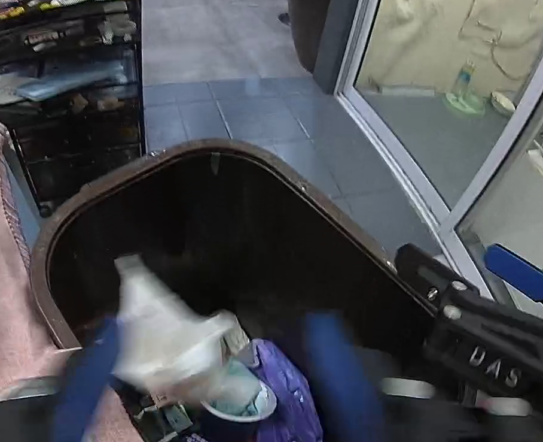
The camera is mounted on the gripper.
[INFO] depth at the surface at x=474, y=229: 109.5 centimetres
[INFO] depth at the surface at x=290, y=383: 40.8 centimetres
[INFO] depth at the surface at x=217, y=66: 184.9 centimetres
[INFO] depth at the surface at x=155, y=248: 32.6 centimetres
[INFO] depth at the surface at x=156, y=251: 33.0 centimetres
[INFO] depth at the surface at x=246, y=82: 160.5 centimetres
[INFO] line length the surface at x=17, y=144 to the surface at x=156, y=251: 69.4 centimetres
